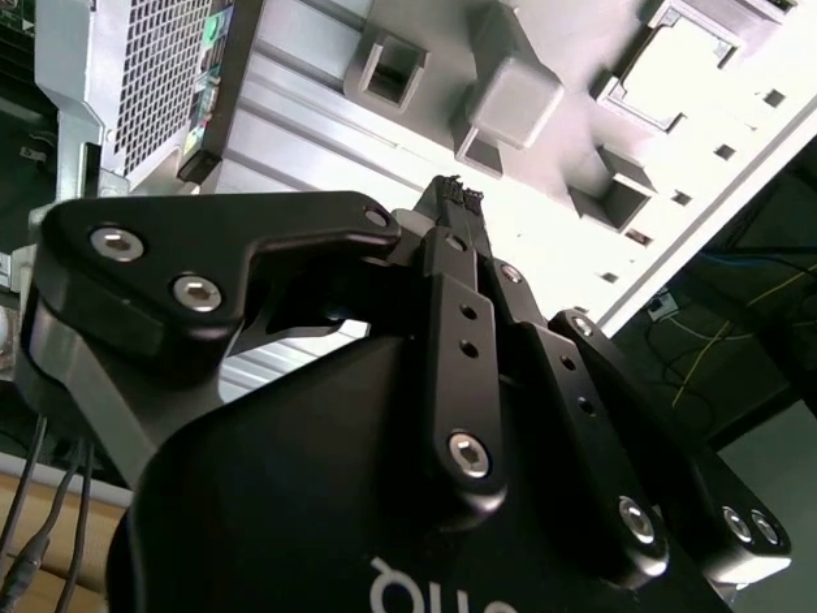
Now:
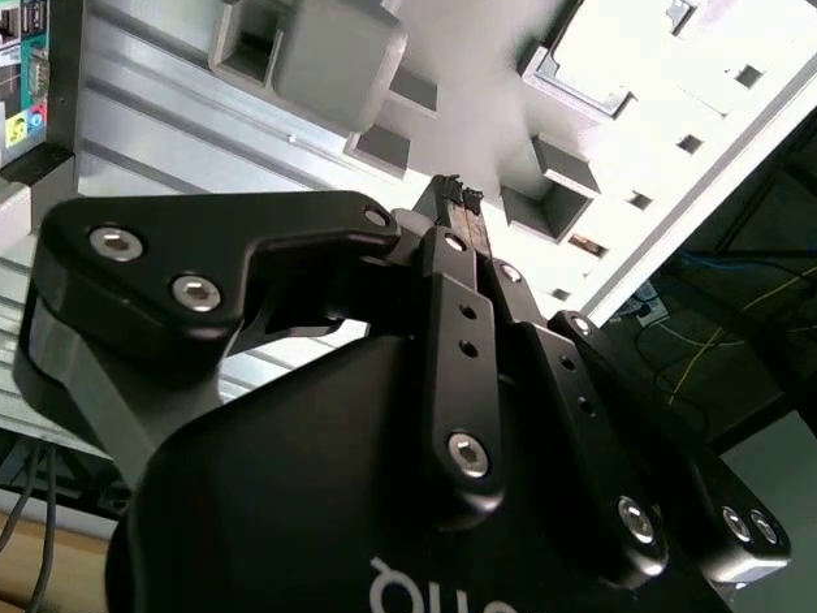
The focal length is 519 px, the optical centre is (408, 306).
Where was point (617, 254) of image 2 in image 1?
[659, 244]
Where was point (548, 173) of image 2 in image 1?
[616, 176]
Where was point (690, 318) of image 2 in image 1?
[699, 312]
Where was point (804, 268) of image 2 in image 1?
[809, 264]
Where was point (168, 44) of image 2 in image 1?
[308, 72]
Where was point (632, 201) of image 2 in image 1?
[675, 198]
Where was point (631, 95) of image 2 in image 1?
[682, 114]
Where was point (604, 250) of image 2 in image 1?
[649, 240]
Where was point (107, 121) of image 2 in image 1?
[251, 133]
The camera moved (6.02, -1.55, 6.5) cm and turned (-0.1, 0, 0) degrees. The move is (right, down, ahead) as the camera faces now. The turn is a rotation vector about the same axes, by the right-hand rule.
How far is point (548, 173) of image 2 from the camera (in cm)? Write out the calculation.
In image 1: (616, 176)
Lens distortion: small
With the camera's turn undone = (616, 176) rotated by (0.1, 0, 0) degrees = (616, 175)
Shift in x = 616 - 548 = 68 px
Pixels from centre = 616 - 408 = 208 px
Depth = (focal length * move right - pixels from centre * move ahead) / shift = (519 * 6.02 - 208 * 6.5) / 68 = (3124.38 - 1352) / 68 = 1772.38 / 68 = 26.1 cm
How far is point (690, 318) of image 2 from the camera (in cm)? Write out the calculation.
In image 1: (699, 312)
Lens distortion: small
With the camera's turn undone = (699, 312) rotated by (0.1, 0, 0) degrees = (699, 311)
Shift in x = 699 - 690 = 9 px, too small to triangulate
Depth ~ 137.5 cm
